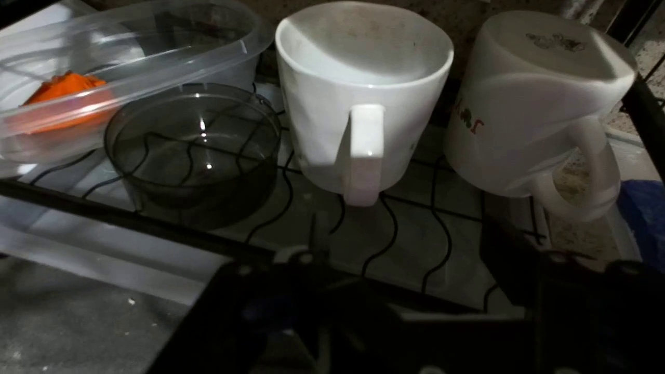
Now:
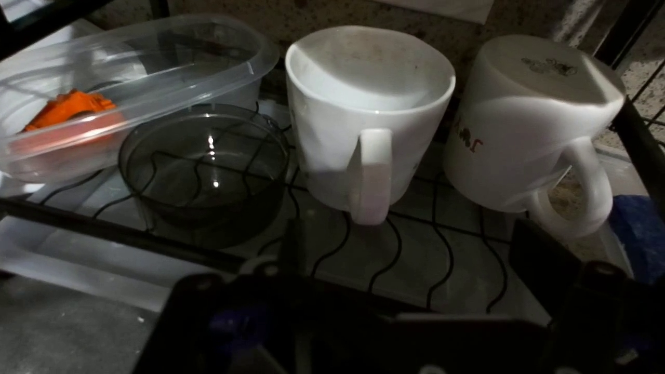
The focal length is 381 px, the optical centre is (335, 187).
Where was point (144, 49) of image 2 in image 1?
[141, 31]
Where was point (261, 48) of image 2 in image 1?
[255, 27]
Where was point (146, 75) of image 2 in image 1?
[143, 57]
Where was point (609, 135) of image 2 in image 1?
[621, 120]
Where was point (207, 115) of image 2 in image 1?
[198, 95]
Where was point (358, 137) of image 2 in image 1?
[349, 113]
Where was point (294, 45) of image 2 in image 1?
[285, 20]
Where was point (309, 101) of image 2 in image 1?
[299, 76]
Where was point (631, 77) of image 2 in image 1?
[645, 57]
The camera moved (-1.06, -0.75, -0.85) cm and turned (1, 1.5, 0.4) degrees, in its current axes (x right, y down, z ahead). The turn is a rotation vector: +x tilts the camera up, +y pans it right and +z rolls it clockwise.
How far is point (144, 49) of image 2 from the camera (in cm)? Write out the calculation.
Same point in image 1: (141, 31)
Lens distortion: small
Corrected for the turn = (141, 31) rotated by (-1, -1.5, -0.4) degrees = (129, 38)
Shift in x = 129 − 144 = -15 px
Pixels from centre = 129 − 335 = -206 px
Depth = (focal length × move right − pixels from centre × move ahead) / shift = (381 × (-1.06) − (-206) × (-0.85)) / (-15) = (-403.86 − 175.1) / (-15) = -578.96 / (-15) = 38.6 cm
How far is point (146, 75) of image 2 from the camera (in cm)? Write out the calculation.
Same point in image 1: (143, 57)
Lens distortion: small
Corrected for the turn = (143, 57) rotated by (-1, -1.5, -0.4) degrees = (131, 64)
Shift in x = 131 − 146 = -15 px
Pixels from centre = 131 − 335 = -204 px
Depth = (focal length × move right − pixels from centre × move ahead) / shift = (381 × (-1.06) − (-204) × (-0.85)) / (-15) = (-403.86 − 173.4) / (-15) = -577.26 / (-15) = 38.5 cm
